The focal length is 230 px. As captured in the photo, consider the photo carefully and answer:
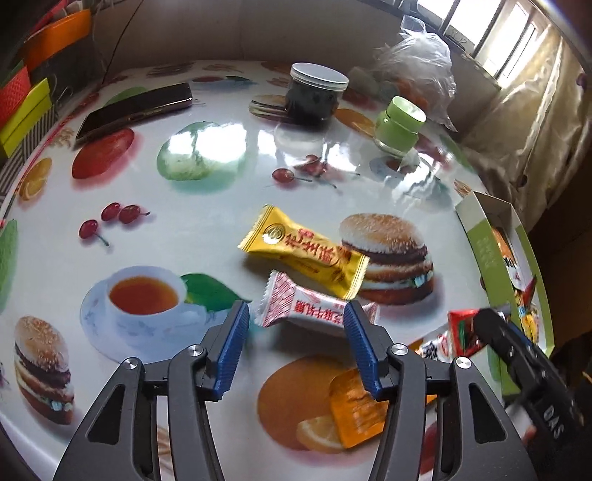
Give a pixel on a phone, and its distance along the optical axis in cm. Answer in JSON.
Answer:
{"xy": [134, 110], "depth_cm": 18.7}

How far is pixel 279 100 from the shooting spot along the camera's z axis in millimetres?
256

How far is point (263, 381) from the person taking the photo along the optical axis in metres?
0.11

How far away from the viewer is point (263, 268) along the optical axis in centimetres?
14.7

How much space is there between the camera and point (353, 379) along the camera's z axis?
0.386ft

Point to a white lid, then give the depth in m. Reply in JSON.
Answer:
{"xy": [320, 75], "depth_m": 0.201}

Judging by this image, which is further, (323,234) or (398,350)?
(323,234)

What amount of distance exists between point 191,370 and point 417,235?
0.679 feet

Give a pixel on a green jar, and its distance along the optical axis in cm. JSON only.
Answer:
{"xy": [397, 125], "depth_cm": 21.8}

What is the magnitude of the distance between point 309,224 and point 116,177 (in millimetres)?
179

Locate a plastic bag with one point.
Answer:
(414, 66)

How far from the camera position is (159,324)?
0.11m

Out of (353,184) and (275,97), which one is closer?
(353,184)

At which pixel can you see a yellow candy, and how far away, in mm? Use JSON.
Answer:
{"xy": [303, 255], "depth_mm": 136}

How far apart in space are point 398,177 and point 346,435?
24.8cm

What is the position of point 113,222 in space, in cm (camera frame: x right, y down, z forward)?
(-14.1, -2.1, 13.4)

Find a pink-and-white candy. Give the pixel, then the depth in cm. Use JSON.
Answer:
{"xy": [292, 302], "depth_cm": 11.8}

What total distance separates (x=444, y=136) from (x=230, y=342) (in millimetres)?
510

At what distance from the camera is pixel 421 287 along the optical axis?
16.7 cm

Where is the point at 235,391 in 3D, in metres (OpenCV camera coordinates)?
(-0.033, 0.081, 0.108)

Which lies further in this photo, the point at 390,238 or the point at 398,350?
the point at 390,238

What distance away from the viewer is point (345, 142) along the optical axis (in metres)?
0.24

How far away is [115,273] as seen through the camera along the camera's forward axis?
12.0 centimetres
